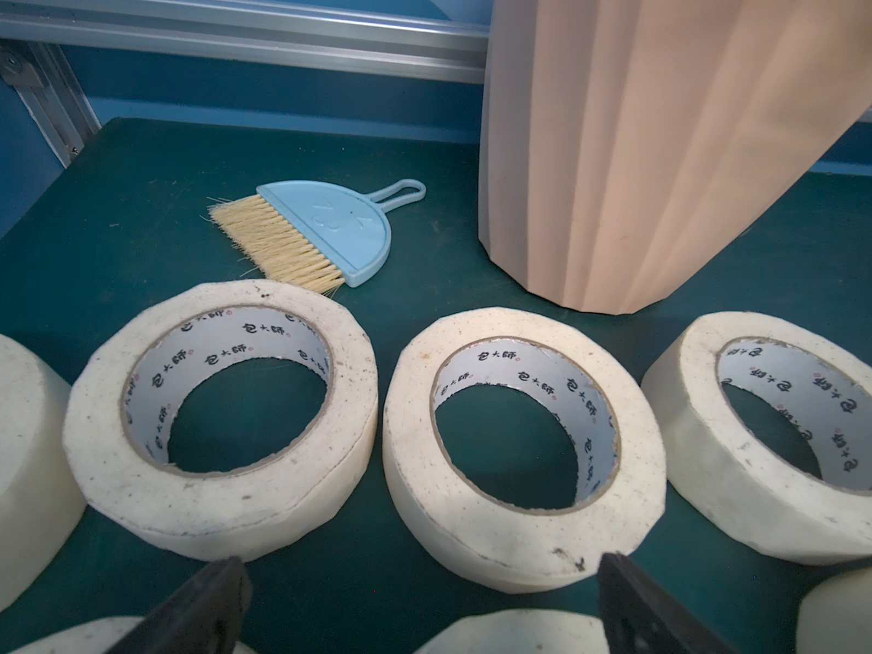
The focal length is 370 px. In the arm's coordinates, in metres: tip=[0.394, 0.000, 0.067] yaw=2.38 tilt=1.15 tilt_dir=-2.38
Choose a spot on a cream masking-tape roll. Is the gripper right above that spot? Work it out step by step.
Cream masking-tape roll: pixel (5, 502)
Where the gripper would land: (411, 579)
Gap right in the image ≈ -0.130 m
Gap up in the image ≈ 0.015 m
Image right, in the arm's axes = (cos(yaw), sin(yaw)) = (cos(2.38), sin(2.38)) = (-0.724, 0.690)
Image up, in the arm's axes = (-sin(yaw), cos(yaw)) = (-0.690, -0.724)
Move = gap right · image right + gap up · image up = -0.130 · (-0.724, 0.690) + 0.015 · (-0.690, -0.724) = (0.084, -0.101) m
New position = tip + move = (0.394, 0.000) + (0.084, -0.101) = (0.478, -0.101) m
Distance to move = √(0.084² + (-0.101)²) = 0.131 m
Lined up (within 0.02 m)? 0.131 ≥ 0.02, so no
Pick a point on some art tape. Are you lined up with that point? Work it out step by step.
Art tape: pixel (851, 625)
Where the gripper would land: (411, 579)
Gap right in the image ≈ 0.150 m
Gap up in the image ≈ -0.014 m
Image right, in the arm's axes = (cos(yaw), sin(yaw)) = (cos(2.38), sin(2.38)) = (-0.724, 0.690)
Image up, in the arm's axes = (-sin(yaw), cos(yaw)) = (-0.690, -0.724)
Move = gap right · image right + gap up · image up = 0.150 · (-0.724, 0.690) + (-0.014) · (-0.690, -0.724) = (-0.099, 0.114) m
New position = tip + move = (0.394, 0.000) + (-0.099, 0.114) = (0.295, 0.114) m
Distance to move = √((-0.099)² + 0.114²) = 0.151 m
Lined up (within 0.02 m)? 0.151 ≥ 0.02, so no
